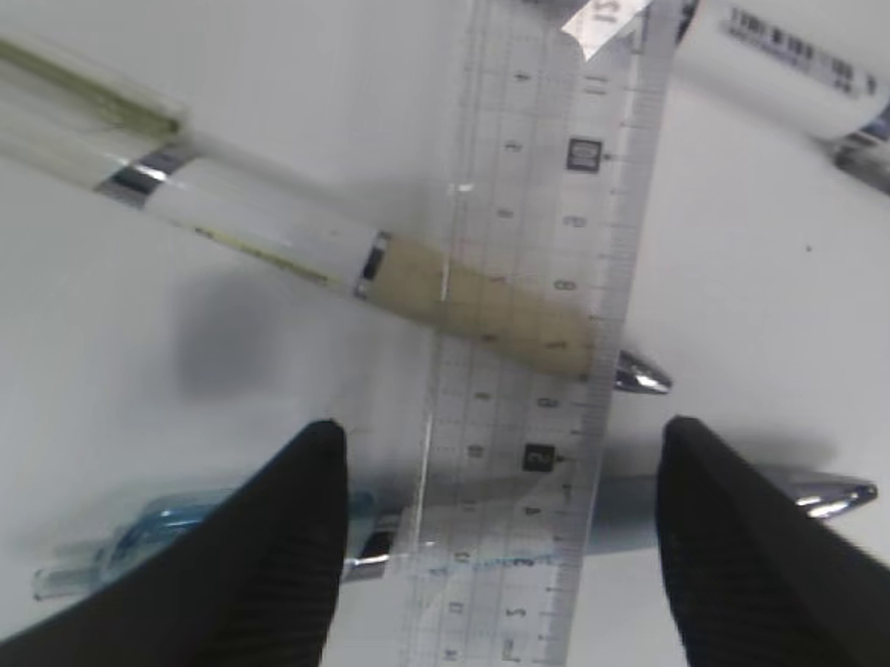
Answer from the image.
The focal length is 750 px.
how much to nudge the hand left or right for the ruler
right: 0.9 cm
Operator here: in the gripper camera, should I jog up or down to aim at the ruler?
a: down
b: up
b: up
